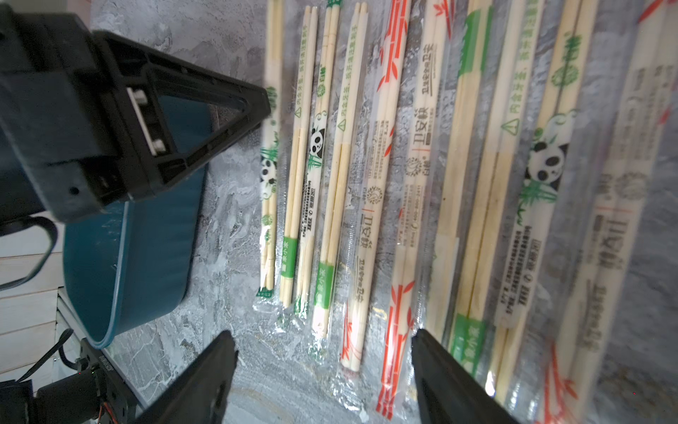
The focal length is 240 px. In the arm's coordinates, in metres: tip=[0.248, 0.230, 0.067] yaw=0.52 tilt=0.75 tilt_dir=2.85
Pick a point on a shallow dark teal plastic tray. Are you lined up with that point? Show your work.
Shallow dark teal plastic tray: pixel (128, 249)
Going straight down, the gripper lands at: (378, 304)
Offset right in the picture: about -0.174 m
Offset up in the picture: about 0.025 m
Picture right, in the arm's axes = (cos(yaw), sin(yaw)) = (cos(0.52), sin(0.52)) = (0.868, 0.497)
Picture up, in the arm's axes = (-sin(yaw), cos(yaw)) = (-0.497, 0.868)
Move = offset right * picture right + offset up * picture up = -0.174 * (0.868, 0.497) + 0.025 * (-0.497, 0.868) = (-0.163, -0.065) m
Target = tip + move = (0.248, 0.230) + (-0.163, -0.065) = (0.085, 0.165) m
Distance to move = sqrt((-0.163)^2 + (-0.065)^2) = 0.175 m
Lined up (within 0.02 m)? 0.175 >= 0.02, so no
